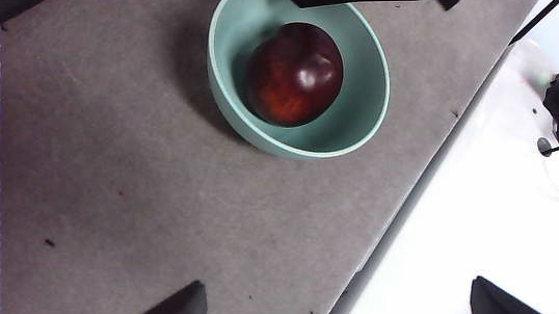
How far are you from the bowl at <358, 131>? Measure from the fingertips.
Around 0.187m
